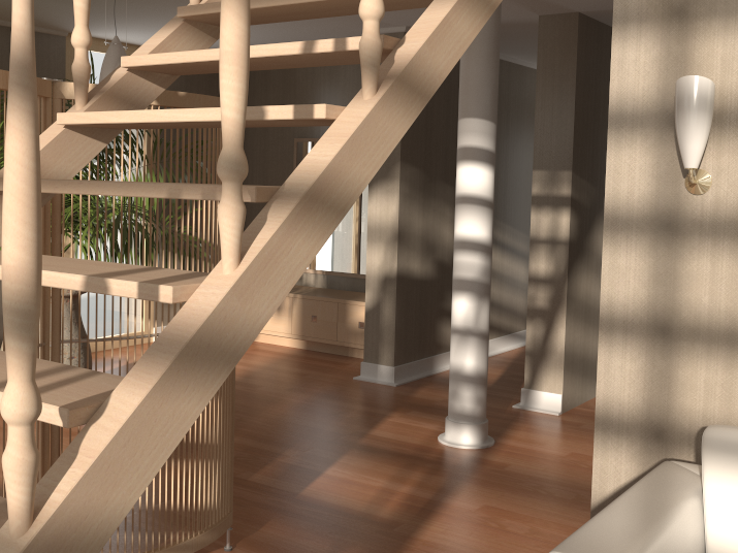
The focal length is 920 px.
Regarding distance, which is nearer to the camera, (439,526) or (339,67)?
(439,526)

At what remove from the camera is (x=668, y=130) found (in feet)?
9.56

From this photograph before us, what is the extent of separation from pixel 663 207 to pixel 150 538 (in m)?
2.21

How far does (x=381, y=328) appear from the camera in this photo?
20.6ft

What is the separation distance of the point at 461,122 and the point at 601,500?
2.25 meters

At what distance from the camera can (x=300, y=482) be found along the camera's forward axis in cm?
419

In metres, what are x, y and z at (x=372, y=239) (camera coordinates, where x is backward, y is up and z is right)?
(-6.28, 0.25, 0.02)

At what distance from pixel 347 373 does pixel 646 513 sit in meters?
4.35

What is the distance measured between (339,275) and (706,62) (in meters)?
5.12

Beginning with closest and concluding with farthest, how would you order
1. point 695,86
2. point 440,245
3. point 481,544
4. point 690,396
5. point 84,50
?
point 84,50 → point 695,86 → point 690,396 → point 481,544 → point 440,245

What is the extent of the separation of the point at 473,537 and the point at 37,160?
9.20ft

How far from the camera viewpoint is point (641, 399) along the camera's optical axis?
303 cm

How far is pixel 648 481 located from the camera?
2.53 m

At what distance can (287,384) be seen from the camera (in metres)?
6.16

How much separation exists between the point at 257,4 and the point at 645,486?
5.46ft

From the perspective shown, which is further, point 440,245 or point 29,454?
point 440,245

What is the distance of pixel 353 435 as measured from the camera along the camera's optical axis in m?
4.98

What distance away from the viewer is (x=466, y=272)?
477cm

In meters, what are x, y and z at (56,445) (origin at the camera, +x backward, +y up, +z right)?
(-2.78, -0.51, -0.95)

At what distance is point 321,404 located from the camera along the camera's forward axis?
18.5 feet

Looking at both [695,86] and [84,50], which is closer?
[84,50]

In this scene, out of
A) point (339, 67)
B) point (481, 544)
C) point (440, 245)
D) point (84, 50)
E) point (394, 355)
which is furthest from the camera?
point (339, 67)

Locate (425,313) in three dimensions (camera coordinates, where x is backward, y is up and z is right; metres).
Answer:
(-6.56, -0.26, 0.40)
